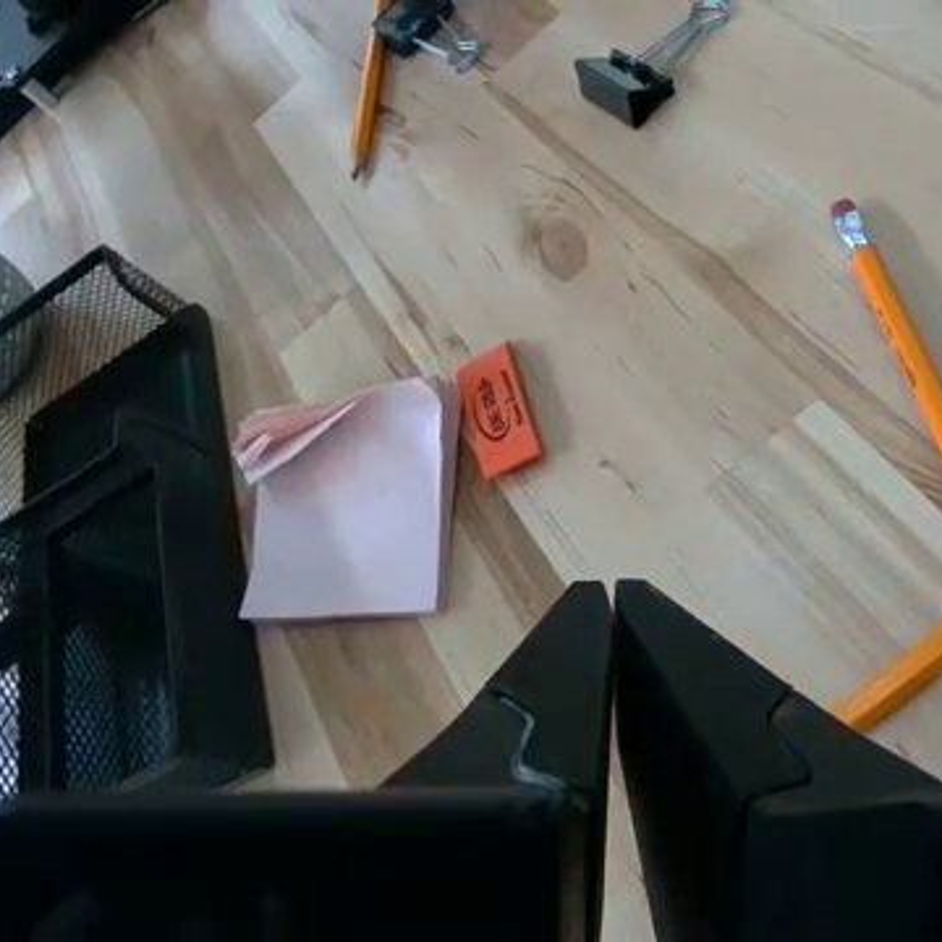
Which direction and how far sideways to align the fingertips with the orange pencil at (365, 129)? left 0.091 metres
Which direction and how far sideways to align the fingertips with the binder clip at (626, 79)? right 0.017 metres
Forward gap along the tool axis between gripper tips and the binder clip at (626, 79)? 0.231 metres
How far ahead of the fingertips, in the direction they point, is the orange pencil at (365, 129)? 0.301 metres
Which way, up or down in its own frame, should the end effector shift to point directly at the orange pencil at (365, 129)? up
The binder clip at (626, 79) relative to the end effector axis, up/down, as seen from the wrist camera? up 0.086 metres
